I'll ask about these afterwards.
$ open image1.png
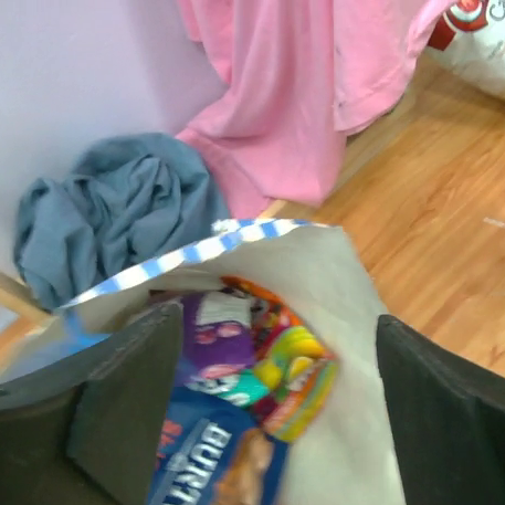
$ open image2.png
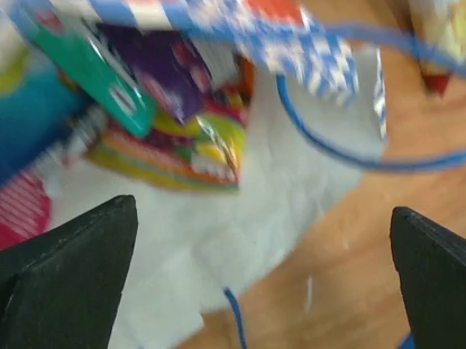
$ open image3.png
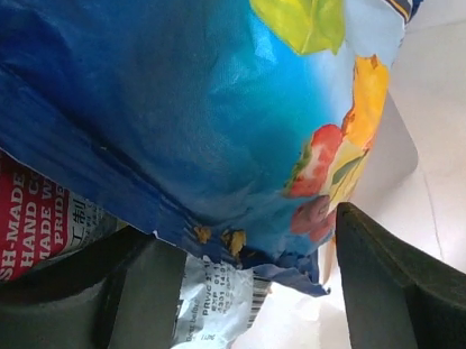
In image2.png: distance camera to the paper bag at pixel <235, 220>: 36 cm.
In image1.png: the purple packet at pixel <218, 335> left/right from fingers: Left: 5 cm.
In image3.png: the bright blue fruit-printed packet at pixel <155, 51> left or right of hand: Left.
